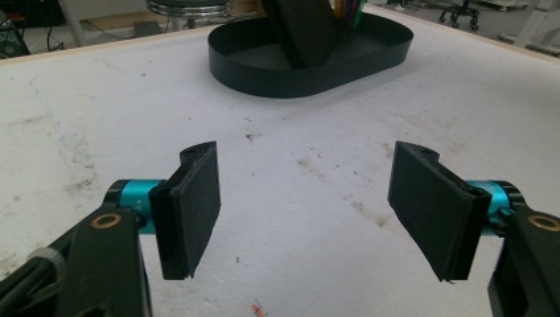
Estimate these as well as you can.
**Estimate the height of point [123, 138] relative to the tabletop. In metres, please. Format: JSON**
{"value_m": 0.000}

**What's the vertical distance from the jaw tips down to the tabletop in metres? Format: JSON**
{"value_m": 0.064}

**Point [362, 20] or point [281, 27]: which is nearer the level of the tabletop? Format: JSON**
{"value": "point [362, 20]"}

